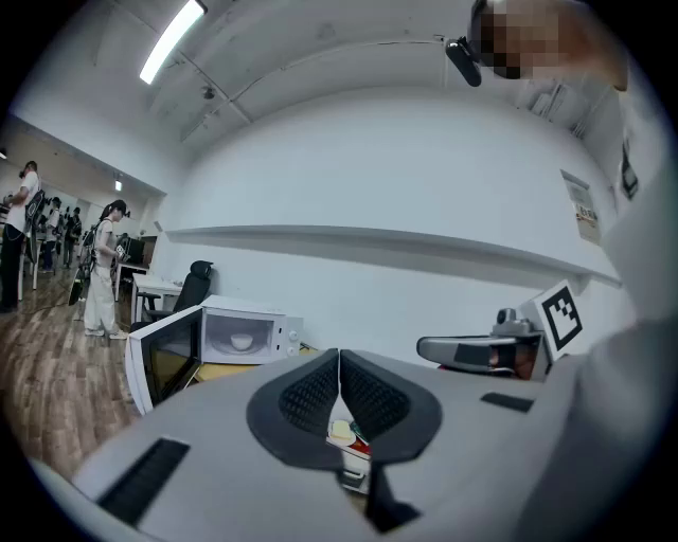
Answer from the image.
How far does pixel (x=406, y=231) lie from the point of view of this shot in mm? Tell me briefly. -> 752mm or so.
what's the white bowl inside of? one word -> Microwave
For the log: distance between the bowl at (x=244, y=342) and pixel (x=228, y=172) in mm? Tell me briefly. -> Close to 1864mm.
Is the bowl at (x=244, y=342) nearer to the point the photo was taken from than pixel (x=382, y=273)? Write 1 for yes and 0 for no. -> 1
How far away does pixel (x=228, y=172) sit from the point where this was shot in mm? Tell me briefly. -> It's 1440mm away.
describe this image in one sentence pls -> A fisheye gripper view of a white-walled room with a wood-look floor, showing dark gripper jaws in front, an open white microwave behind them, and several people standing at the left.
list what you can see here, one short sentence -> Gripper jaws, an open appliance with a white bowl, a black office chair, a white table, a black-and-white square marker, a ceiling light and several people.
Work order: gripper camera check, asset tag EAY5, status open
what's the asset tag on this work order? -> Asset tag EAY5
